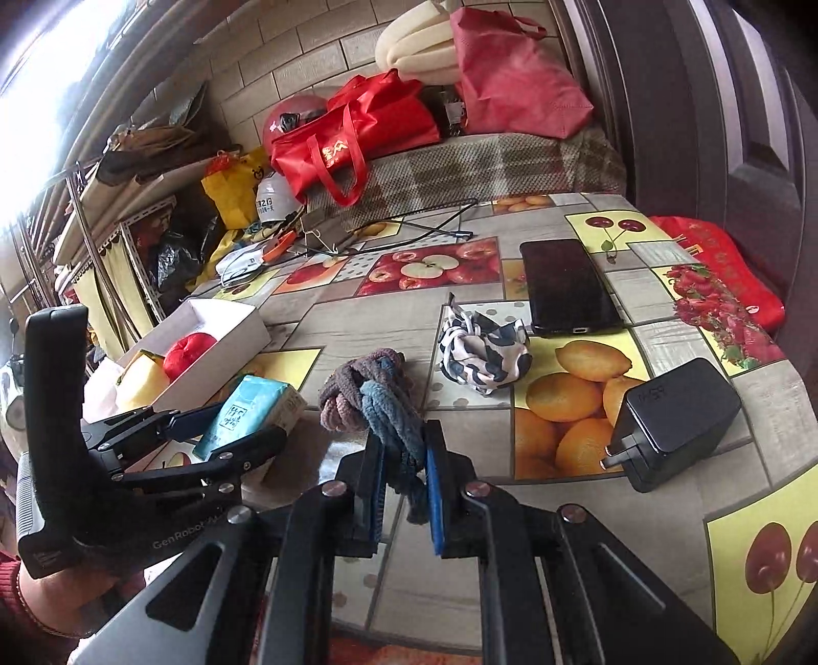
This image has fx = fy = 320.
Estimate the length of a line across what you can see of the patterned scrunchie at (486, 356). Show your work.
True span ≈ 5.7 cm
Edges: (440, 334), (529, 367)
Span in pixels = √((529 - 440)² + (367 - 334)²) = 95 px
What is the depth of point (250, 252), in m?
0.567
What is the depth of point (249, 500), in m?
0.164
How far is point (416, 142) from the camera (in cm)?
57.9
